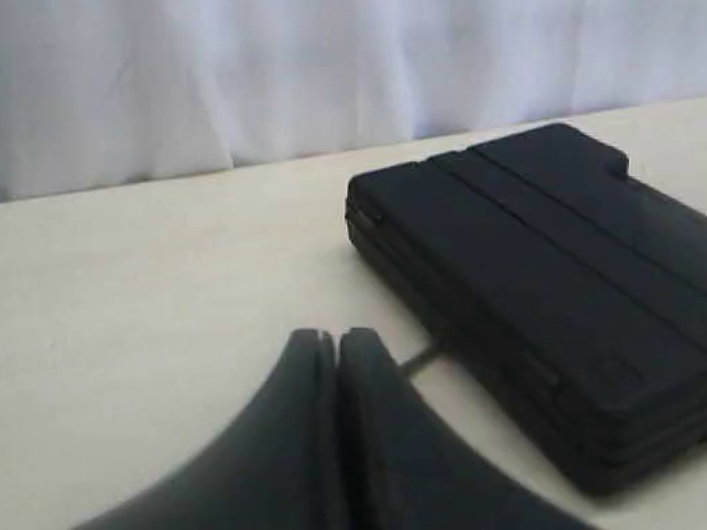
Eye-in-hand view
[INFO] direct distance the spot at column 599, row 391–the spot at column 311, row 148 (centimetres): 44.0
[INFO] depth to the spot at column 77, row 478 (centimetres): 36.1
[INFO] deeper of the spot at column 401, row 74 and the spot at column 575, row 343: spot at column 401, row 74
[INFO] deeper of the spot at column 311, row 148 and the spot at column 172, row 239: spot at column 311, row 148
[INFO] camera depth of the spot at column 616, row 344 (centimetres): 34.1
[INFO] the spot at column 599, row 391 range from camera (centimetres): 31.8
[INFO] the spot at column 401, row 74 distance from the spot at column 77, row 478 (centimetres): 48.0
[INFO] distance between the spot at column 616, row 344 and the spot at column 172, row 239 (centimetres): 36.4
